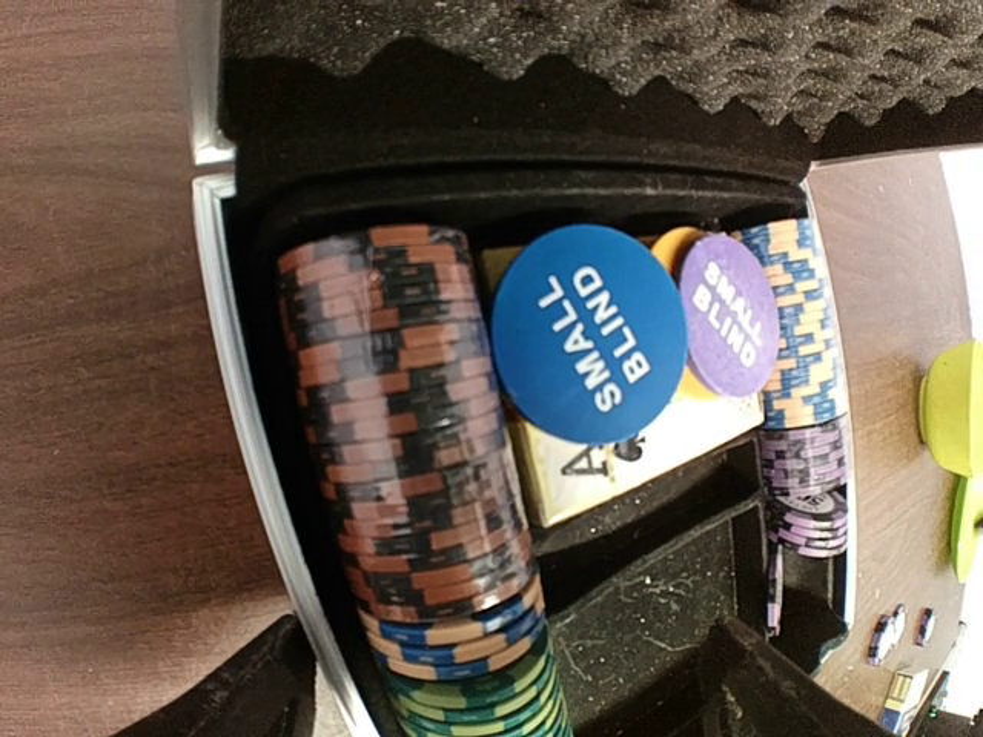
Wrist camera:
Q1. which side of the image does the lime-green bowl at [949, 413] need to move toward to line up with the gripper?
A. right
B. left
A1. B.

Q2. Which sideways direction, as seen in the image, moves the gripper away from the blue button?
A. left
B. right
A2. A.

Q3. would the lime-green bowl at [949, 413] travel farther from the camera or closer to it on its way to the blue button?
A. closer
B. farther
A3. A.

